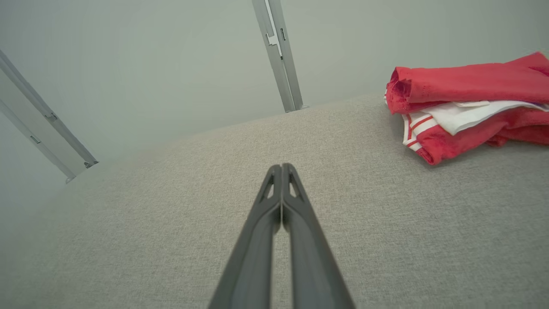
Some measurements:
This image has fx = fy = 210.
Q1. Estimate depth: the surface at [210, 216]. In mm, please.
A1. 269

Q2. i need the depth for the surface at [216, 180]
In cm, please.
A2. 32.2

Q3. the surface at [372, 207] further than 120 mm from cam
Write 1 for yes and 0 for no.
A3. 1

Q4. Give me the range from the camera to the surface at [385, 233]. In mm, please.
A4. 191

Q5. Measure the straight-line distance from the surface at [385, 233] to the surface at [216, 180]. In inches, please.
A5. 9.1

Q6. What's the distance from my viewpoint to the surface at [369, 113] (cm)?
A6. 35.8

